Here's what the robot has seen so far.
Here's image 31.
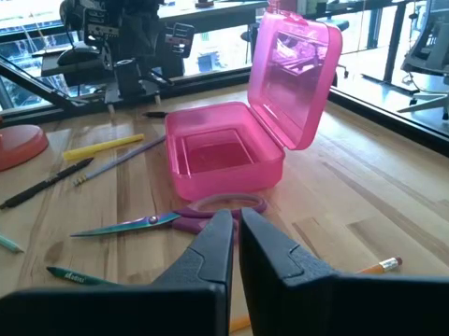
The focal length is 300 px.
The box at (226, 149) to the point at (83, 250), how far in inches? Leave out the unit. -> 9.7
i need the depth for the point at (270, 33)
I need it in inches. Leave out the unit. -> 18.4
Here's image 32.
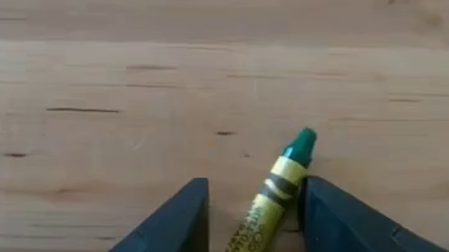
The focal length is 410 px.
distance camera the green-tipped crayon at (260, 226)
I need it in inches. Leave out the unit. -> 4.1
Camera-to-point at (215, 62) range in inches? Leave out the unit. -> 4.6
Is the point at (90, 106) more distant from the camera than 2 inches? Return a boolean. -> true
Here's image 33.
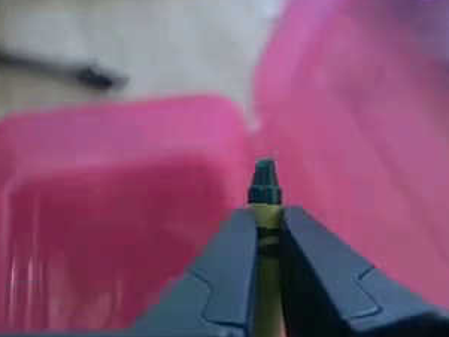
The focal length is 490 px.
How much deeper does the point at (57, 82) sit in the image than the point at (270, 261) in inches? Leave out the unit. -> 9.1
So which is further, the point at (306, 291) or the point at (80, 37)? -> point at (80, 37)
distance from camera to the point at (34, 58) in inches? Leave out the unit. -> 13.2
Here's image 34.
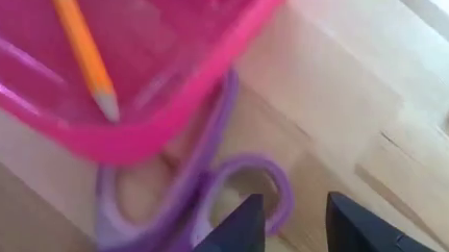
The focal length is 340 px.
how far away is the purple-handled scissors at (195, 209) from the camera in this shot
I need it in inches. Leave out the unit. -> 5.0
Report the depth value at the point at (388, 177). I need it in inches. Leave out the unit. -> 5.5
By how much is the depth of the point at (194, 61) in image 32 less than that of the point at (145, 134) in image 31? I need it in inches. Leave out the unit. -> 16.6
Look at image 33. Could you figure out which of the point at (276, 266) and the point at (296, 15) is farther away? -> point at (296, 15)
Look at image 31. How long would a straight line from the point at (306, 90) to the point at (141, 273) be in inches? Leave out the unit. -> 10.2
